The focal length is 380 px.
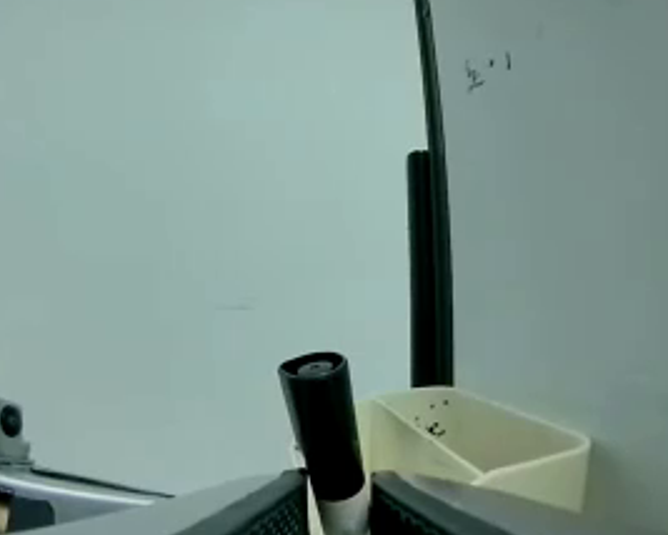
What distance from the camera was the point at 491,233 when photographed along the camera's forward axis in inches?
7.88

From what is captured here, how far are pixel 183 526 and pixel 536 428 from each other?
151 mm

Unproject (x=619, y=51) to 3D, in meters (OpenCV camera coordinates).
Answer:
(0.112, -0.086, 0.117)

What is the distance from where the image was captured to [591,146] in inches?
5.31

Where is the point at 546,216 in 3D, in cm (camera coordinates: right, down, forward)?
(9.8, -2.4, 16.1)

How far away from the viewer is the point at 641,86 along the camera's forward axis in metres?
0.110

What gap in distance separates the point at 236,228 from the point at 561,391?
790mm

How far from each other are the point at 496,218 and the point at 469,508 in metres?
0.157

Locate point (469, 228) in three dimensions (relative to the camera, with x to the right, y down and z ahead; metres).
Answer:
(0.081, -0.024, 0.220)

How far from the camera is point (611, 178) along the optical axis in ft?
0.414

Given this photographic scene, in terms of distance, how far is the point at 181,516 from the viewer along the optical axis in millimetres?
72

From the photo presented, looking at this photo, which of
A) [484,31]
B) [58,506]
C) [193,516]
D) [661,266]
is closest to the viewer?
[193,516]

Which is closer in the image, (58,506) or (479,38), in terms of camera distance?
(58,506)

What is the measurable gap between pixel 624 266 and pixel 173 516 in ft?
0.535

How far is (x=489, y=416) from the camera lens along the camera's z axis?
18.3 centimetres

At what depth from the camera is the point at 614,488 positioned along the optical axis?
4.38 inches

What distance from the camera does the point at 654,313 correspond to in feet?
0.354

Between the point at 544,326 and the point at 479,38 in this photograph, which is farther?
the point at 479,38

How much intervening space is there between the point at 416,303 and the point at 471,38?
182mm

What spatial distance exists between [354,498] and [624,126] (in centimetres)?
16.1

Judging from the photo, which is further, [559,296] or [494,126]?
[494,126]

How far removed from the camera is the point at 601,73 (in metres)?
0.126

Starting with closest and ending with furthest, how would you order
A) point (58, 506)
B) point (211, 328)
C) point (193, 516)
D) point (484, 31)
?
point (193, 516) < point (58, 506) < point (484, 31) < point (211, 328)
